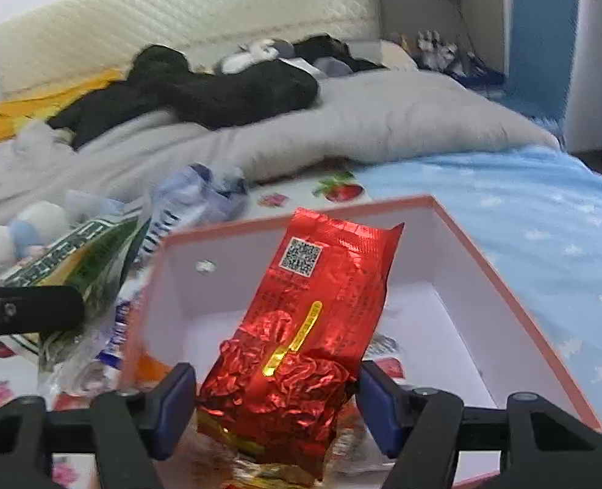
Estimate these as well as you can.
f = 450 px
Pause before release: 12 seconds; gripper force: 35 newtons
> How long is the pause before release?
12 seconds
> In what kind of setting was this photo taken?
It was taken indoors, in what looks like a bedroom with a bed.
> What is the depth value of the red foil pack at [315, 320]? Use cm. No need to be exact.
15
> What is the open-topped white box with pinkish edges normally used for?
Storing or holding items
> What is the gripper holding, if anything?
It is holding a shiny red foil packet.
